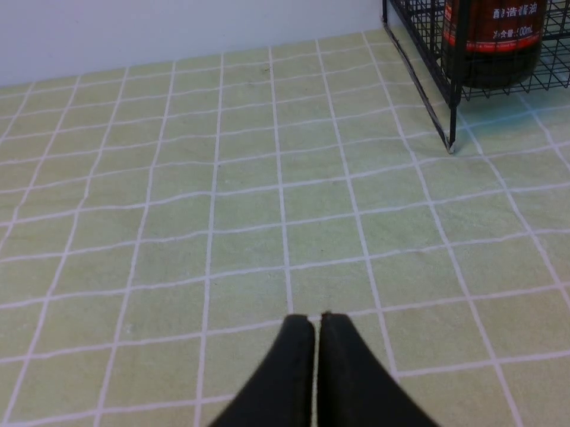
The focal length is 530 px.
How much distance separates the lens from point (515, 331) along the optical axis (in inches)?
10.58

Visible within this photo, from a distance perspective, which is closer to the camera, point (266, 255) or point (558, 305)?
point (558, 305)

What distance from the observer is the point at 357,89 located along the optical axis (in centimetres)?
47.3

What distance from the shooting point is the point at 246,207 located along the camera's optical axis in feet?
1.216

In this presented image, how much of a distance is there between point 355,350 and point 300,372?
0.042ft

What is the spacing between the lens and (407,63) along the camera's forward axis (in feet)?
1.614

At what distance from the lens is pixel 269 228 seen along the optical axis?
351mm

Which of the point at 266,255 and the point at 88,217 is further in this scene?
the point at 88,217

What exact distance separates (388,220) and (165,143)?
20.4cm

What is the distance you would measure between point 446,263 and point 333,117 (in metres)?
0.182

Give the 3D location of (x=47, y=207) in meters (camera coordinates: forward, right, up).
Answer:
(0.399, -0.172, 0.004)

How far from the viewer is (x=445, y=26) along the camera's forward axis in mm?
361

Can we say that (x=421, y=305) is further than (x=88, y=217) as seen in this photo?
No

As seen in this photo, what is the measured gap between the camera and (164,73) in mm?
546

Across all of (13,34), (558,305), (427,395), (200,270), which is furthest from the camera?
(13,34)

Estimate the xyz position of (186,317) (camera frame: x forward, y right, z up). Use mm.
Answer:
(304, -55, -59)

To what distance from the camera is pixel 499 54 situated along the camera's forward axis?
33.7cm

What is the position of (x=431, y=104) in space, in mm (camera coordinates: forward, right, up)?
(435, 120, 89)

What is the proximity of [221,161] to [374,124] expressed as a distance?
0.410 feet

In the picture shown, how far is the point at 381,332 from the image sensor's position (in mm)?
279

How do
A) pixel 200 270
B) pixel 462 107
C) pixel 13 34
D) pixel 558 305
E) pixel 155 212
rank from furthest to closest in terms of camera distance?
pixel 13 34 > pixel 462 107 > pixel 155 212 > pixel 200 270 > pixel 558 305

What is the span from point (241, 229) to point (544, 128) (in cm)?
23.5

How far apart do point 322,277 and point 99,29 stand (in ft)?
1.239
